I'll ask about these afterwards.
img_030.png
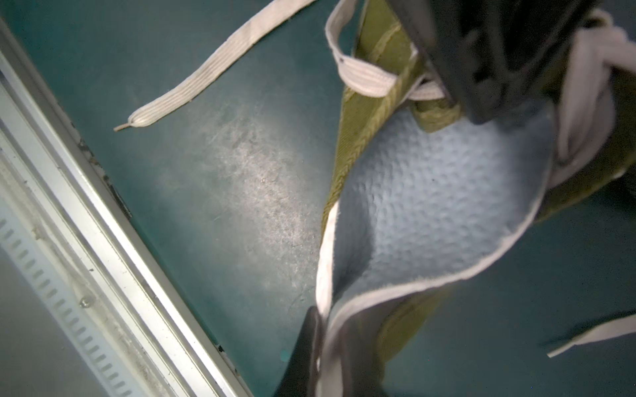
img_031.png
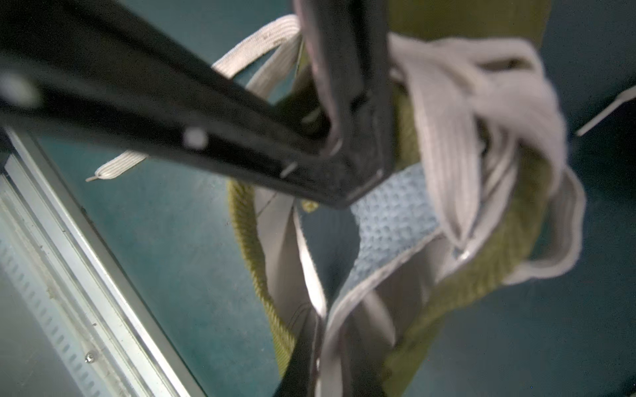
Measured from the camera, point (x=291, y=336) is 0.103 m away.
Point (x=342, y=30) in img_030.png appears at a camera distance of 0.159 m.
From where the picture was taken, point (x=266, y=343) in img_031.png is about 0.181 m away.
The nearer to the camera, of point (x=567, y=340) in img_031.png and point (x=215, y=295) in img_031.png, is point (x=567, y=340) in img_031.png.
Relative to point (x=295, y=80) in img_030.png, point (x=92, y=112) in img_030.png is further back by 0.028 m.
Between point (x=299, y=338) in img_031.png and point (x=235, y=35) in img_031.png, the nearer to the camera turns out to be point (x=299, y=338) in img_031.png.
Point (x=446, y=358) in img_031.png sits 0.147 m from the camera.
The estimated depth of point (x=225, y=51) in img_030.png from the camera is 0.170 m.
